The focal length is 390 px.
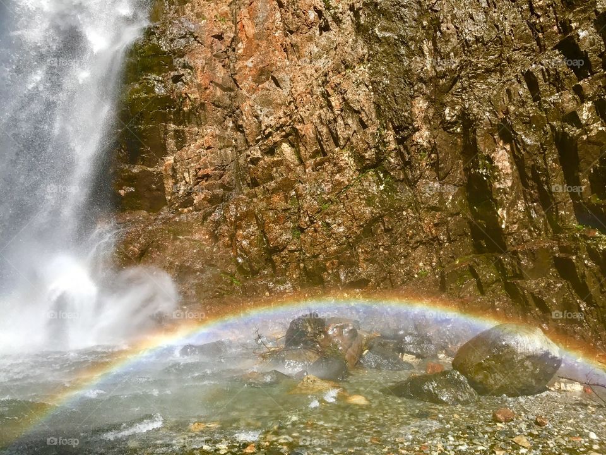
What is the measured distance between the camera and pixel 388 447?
6.64m

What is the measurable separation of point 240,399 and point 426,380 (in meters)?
4.26

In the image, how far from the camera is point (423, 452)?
6.41 m

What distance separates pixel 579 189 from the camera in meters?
11.4

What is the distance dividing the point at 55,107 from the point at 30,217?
223 inches

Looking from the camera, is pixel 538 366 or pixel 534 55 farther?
pixel 534 55

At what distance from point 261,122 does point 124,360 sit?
433 inches

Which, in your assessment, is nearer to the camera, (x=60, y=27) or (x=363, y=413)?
(x=363, y=413)

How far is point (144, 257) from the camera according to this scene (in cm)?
1677

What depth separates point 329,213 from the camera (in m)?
15.5

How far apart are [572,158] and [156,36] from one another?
19.2 m

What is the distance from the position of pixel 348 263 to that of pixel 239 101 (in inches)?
363

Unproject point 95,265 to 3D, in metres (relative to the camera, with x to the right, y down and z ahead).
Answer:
(-9.08, 1.67, 17.09)

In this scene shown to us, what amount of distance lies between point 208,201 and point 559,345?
1404 centimetres

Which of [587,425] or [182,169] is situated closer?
[587,425]

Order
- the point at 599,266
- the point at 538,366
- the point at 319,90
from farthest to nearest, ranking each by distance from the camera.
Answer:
the point at 319,90 → the point at 599,266 → the point at 538,366

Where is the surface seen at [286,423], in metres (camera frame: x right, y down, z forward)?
(-0.31, 3.82, 7.62)

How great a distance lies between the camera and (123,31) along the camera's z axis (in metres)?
20.8

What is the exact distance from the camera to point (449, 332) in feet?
41.7

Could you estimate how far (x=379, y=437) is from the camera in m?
7.00

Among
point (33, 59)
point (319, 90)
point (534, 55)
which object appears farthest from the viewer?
point (33, 59)

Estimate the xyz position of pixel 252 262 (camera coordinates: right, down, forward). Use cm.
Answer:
(-213, 147, 1644)

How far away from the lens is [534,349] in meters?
8.79
